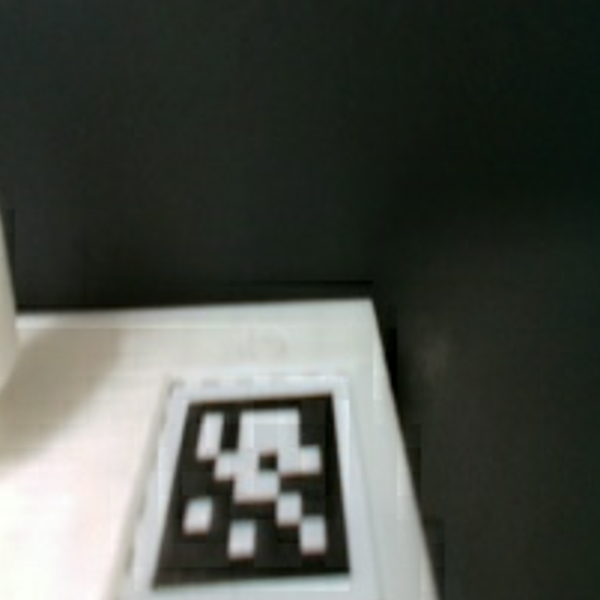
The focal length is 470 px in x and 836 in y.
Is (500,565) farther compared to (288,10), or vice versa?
(500,565)

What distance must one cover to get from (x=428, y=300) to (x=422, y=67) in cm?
2.3

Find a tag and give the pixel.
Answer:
(258, 485)

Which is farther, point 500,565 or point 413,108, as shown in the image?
point 500,565

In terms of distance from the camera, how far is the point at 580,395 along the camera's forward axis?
0.290 feet

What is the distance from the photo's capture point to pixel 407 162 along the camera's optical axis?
0.077m

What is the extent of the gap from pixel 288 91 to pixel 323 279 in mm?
19

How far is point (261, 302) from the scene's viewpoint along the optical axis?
0.082m

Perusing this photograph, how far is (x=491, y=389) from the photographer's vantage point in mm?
88

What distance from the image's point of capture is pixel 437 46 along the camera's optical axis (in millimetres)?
73

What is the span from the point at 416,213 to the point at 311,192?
1.8cm

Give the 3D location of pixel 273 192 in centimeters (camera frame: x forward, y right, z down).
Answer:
(7.8, -0.4, -1.0)

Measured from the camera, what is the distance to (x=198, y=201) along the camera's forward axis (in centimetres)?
7.8

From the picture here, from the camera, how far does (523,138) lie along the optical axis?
76 millimetres

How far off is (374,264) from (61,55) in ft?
0.173

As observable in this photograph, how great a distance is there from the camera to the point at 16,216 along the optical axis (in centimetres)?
7.8

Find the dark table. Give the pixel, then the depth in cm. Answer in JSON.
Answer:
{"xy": [416, 120], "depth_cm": 7.5}

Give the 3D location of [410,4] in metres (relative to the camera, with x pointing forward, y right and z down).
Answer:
(0.071, 0.017, -0.025)
